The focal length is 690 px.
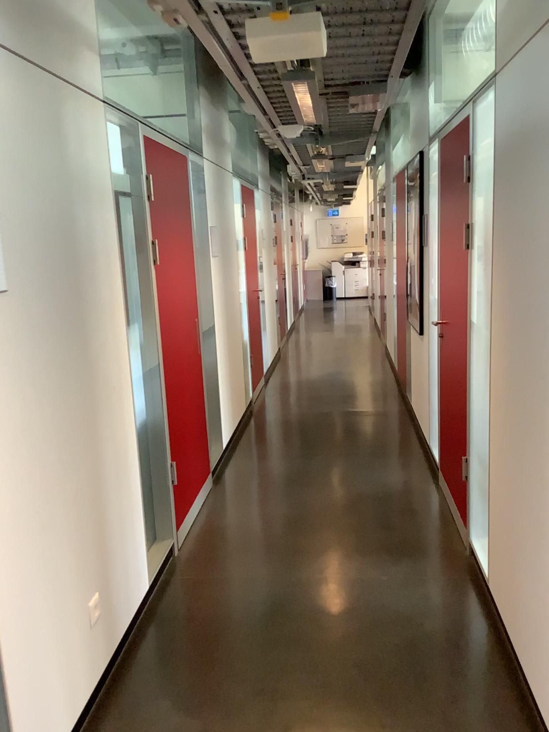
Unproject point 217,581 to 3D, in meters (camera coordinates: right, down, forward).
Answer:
(-0.27, 1.03, 3.29)

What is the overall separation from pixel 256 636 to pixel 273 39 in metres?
2.26

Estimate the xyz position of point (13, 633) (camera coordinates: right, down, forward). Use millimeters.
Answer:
(-706, 724, 1865)

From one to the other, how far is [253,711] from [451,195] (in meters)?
2.68

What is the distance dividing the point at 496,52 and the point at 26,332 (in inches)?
72.8

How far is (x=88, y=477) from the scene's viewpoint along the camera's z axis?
2.45 metres

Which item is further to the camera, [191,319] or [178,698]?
[191,319]

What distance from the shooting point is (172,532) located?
3.62 m

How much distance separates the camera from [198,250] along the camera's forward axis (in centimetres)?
442

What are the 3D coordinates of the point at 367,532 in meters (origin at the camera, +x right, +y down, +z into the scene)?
(0.50, 0.91, 3.75)

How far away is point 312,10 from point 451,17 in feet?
8.91

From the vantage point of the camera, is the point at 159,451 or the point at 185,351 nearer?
the point at 159,451

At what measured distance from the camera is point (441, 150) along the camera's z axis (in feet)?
12.2

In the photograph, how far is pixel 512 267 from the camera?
2266mm

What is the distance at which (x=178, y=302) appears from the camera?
396cm

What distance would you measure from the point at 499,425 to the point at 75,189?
1.74 metres

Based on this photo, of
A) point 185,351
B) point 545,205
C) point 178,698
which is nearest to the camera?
point 545,205

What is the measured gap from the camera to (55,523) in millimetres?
2148

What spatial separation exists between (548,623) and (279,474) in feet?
9.31

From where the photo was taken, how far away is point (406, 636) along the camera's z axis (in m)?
2.76

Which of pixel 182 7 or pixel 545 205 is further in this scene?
pixel 182 7

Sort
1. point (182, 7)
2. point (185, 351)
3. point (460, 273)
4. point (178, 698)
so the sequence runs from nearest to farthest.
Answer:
point (182, 7)
point (178, 698)
point (460, 273)
point (185, 351)

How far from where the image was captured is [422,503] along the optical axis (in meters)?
4.10
